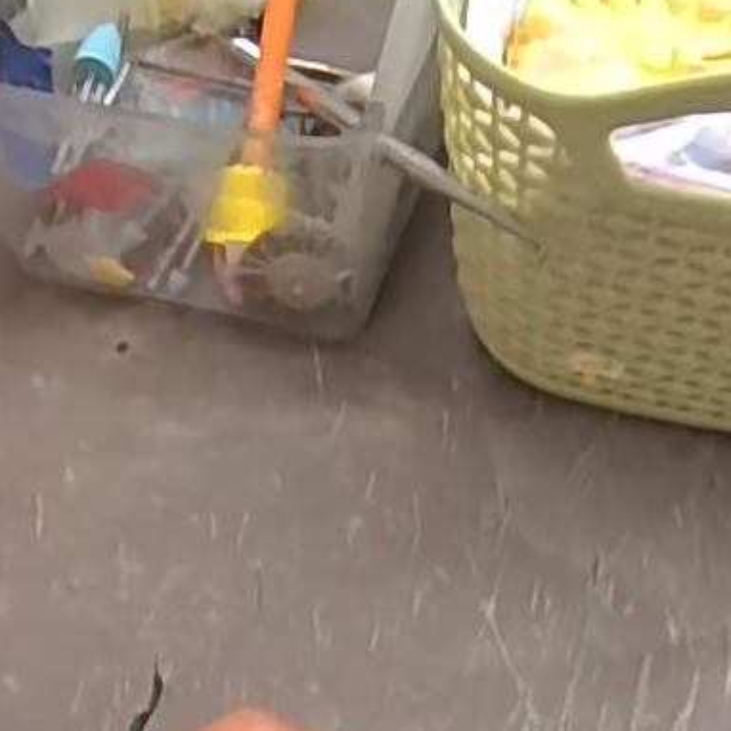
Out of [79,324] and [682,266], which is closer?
[682,266]

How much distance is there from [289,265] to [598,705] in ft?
0.34

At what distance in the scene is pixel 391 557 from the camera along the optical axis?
0.718ft

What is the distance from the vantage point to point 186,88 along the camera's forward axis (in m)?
0.28

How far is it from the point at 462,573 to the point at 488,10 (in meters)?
0.11

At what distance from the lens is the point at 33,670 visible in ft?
0.68

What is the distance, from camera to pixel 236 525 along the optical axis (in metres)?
0.23

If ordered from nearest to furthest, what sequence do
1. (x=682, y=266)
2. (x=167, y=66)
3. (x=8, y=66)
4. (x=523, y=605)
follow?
(x=682, y=266) → (x=523, y=605) → (x=8, y=66) → (x=167, y=66)

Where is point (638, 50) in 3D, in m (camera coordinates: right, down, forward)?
(0.057, -0.065, 0.246)

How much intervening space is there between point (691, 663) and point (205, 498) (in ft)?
0.32

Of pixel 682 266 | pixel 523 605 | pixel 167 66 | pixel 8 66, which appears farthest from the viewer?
pixel 167 66

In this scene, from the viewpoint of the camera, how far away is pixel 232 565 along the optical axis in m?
0.22

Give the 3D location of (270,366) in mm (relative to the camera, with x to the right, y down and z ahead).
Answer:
(-20, 0, 249)

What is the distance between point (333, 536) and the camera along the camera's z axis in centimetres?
22.3

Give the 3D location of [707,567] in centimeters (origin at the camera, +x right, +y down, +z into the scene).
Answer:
(6.4, 3.8, 21.4)

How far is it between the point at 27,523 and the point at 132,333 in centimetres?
5.1

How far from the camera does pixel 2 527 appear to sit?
0.745 ft

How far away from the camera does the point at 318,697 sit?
0.663 feet

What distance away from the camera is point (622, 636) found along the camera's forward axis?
206mm

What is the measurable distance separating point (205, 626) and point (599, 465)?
8.3 centimetres

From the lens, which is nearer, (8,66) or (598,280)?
(598,280)
